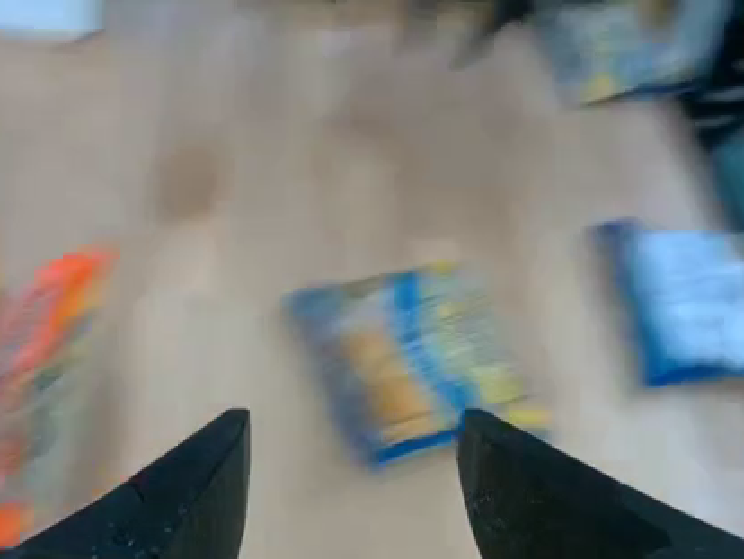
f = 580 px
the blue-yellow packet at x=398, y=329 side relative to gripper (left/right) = right
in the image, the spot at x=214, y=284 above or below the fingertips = above
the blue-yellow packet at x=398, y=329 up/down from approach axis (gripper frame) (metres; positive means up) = -0.080
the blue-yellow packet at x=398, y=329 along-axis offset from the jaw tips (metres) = 0.276
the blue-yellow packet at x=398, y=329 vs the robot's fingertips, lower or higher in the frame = higher
